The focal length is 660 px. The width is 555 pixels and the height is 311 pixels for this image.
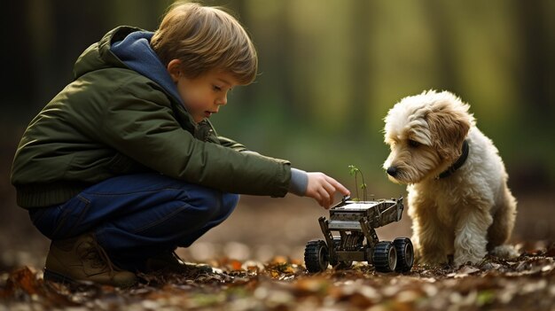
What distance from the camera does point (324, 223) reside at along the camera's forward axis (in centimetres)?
399

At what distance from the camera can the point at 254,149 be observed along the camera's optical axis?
15.0m

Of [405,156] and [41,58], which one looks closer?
[405,156]

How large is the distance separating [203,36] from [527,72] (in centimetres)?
1239

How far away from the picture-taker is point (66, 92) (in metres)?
4.00

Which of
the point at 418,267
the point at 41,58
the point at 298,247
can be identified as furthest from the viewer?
the point at 41,58

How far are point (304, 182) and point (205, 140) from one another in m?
0.77

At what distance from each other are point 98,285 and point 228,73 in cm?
152

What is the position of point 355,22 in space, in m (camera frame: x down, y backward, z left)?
(-3.37, -16.62, -1.99)

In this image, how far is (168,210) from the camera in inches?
152

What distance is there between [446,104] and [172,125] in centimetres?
197

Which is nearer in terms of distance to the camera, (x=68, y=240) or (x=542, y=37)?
(x=68, y=240)

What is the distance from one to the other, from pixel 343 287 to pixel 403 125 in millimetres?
1700

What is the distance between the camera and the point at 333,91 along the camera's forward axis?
16.7 m

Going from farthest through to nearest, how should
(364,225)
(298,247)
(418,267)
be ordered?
(298,247)
(418,267)
(364,225)

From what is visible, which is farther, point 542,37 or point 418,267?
point 542,37

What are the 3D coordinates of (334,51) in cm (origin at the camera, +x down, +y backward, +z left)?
(-267, -1692, -147)

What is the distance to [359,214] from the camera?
390cm

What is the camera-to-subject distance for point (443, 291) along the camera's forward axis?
9.86 feet

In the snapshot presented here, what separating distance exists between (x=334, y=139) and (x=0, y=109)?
24.8ft

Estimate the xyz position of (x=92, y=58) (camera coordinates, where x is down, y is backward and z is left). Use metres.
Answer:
(-0.61, -4.10, 1.15)

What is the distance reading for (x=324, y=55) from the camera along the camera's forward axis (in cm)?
1700

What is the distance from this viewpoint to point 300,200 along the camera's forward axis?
12992 mm
